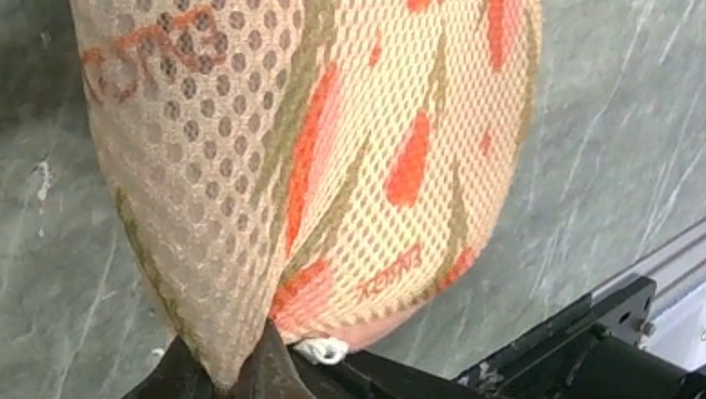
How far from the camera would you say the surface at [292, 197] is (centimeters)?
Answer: About 12.1 centimeters
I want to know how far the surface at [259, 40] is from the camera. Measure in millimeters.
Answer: About 102 millimeters
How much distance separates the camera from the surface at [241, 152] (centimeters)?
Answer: About 10.5 centimeters
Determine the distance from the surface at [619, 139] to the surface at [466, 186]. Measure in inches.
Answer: About 11.0 inches
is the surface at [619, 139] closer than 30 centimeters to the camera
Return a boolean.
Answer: False
